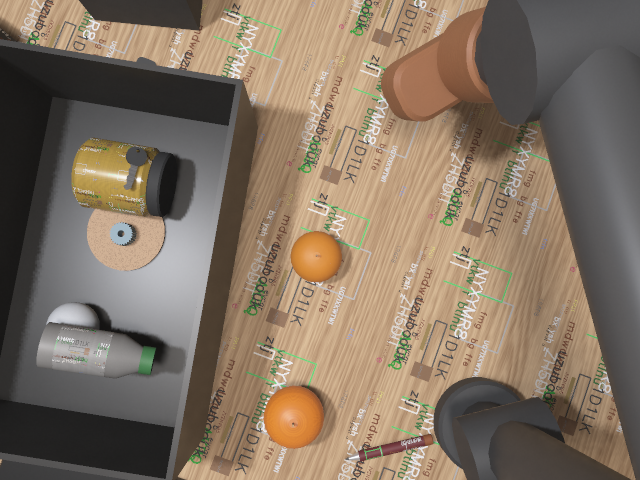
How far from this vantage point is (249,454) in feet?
2.284

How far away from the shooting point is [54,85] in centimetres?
66.4

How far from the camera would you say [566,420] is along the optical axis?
2.319ft

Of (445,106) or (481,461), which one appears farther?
(481,461)

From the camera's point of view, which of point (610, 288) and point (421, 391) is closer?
point (610, 288)

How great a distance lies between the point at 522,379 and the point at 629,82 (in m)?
0.474

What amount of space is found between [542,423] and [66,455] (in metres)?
0.452

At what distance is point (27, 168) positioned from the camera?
0.686 m

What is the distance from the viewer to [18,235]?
0.691m

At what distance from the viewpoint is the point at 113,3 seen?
2.216ft

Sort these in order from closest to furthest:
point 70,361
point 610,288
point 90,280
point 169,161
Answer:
point 610,288
point 70,361
point 169,161
point 90,280

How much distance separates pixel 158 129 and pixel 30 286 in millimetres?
243

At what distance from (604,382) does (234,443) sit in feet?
1.486

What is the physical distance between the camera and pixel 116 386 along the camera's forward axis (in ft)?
2.282

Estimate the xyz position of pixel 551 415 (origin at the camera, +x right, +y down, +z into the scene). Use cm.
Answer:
(22.6, 17.1, 57.0)

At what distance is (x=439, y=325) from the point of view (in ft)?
2.334

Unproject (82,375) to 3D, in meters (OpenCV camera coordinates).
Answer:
(-0.282, 0.161, 0.696)
